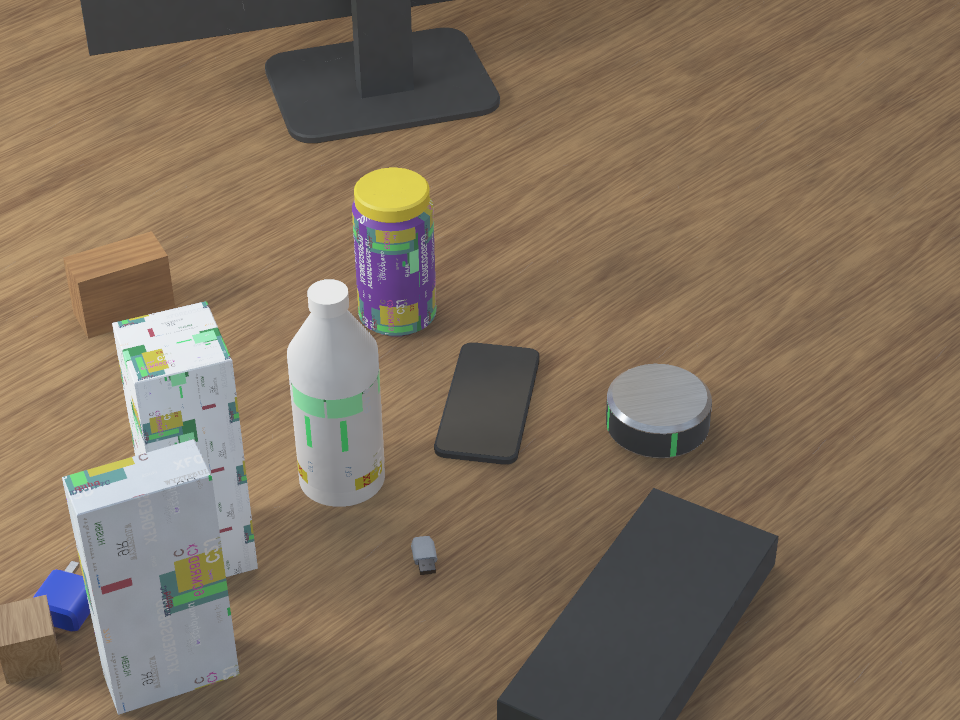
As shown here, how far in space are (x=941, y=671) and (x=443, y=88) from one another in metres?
0.852

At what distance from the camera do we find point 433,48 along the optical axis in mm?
1977

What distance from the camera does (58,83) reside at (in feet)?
6.393

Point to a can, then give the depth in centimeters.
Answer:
[658, 410], 149.7 centimeters

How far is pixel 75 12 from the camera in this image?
2.061 meters

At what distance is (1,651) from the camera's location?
4.297ft

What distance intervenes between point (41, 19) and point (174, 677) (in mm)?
989

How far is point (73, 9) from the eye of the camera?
2.066 meters

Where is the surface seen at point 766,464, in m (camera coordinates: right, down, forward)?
(0.230, 0.084, 1.499)

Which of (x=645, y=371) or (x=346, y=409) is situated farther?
(x=645, y=371)

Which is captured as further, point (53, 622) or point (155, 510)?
point (53, 622)

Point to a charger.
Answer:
[66, 597]

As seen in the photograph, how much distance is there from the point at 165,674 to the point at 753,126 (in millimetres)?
882

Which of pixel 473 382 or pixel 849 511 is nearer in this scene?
pixel 849 511

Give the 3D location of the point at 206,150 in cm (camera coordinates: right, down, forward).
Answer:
(-27.1, -20.8, 185.1)

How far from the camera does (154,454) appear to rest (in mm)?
1224

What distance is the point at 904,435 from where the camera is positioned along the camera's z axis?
59.98 inches

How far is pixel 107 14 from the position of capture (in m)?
1.793

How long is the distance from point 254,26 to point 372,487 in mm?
589
